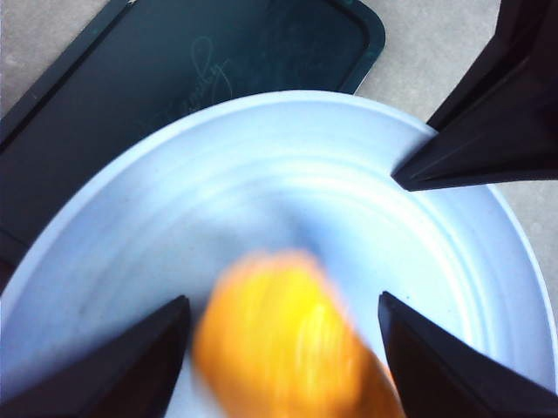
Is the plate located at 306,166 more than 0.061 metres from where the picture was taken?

Yes

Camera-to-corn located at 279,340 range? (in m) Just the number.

0.102

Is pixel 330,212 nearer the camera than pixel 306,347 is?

No

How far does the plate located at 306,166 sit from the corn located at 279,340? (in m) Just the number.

0.069

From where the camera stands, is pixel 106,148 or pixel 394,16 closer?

pixel 106,148

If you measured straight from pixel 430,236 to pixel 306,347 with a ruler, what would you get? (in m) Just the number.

0.080

